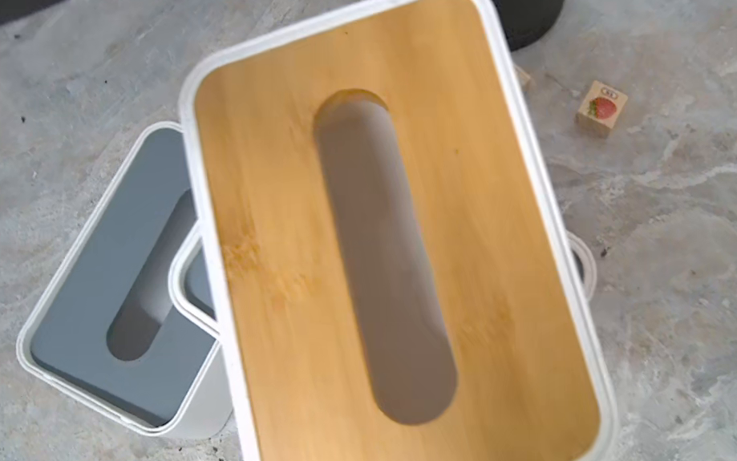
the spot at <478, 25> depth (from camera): 8.4 inches
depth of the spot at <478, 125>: 8.0 inches
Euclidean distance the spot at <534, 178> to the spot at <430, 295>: 2.1 inches
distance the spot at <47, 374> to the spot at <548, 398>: 13.4 inches
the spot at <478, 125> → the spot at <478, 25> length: 1.5 inches
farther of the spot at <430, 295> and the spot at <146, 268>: The spot at <146, 268>
